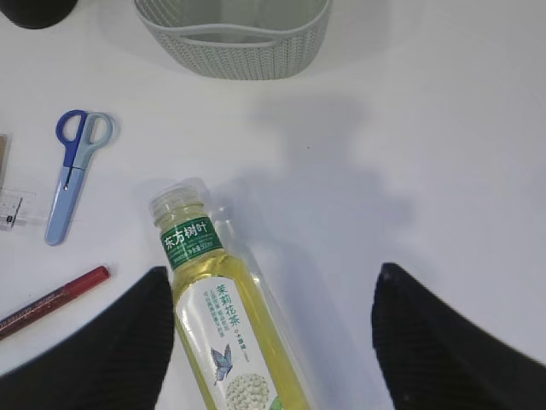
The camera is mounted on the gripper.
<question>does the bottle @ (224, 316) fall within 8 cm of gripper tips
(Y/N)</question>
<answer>N.</answer>
